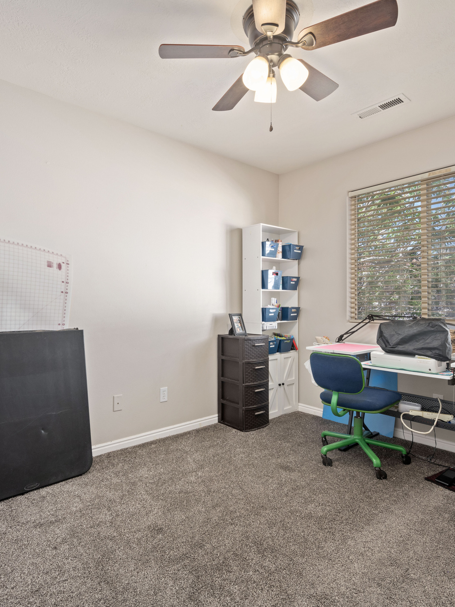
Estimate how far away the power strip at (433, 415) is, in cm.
260.5
